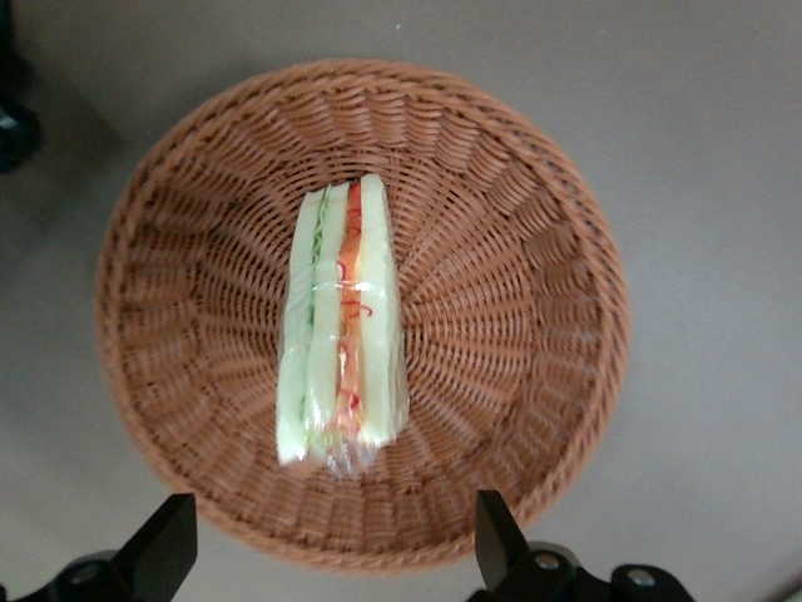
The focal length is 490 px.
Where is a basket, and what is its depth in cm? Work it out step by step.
Location: (164, 225)
Endpoints: (130, 433), (591, 198)
Size in the image = √((591 - 130)² + (433 - 198)²) = 517 px
Physical size ≈ 28.8 cm
Distance from the camera = focal length × physical size / size in the image = 490 × 28.8 / 517 = 27.3 cm
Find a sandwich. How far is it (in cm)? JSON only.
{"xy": [340, 334], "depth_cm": 21.1}
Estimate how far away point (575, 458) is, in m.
0.27
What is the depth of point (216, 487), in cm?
30.2
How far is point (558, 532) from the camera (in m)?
0.35
